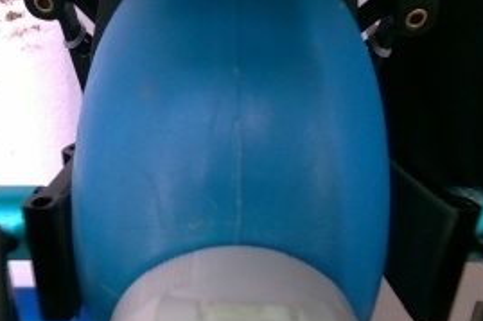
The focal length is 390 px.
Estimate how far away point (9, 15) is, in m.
0.256
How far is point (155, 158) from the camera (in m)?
0.067
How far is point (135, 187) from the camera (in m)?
0.068
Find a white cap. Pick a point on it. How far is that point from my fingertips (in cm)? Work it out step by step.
Where the fingertips would meet: at (230, 164), depth ≈ 11.2 cm
White cap: at (234, 309), depth ≈ 5.3 cm
Forward = object depth - fingertip depth = 5.3 - 11.2 = -5.9 cm
Right of the fingertips ≈ -0.5 cm
Down from the fingertips ≈ 1.9 cm
Total distance = √(forward² + right² + down²) = √((-5.9)² + (-0.5)² + 1.9²) = 6.2 cm
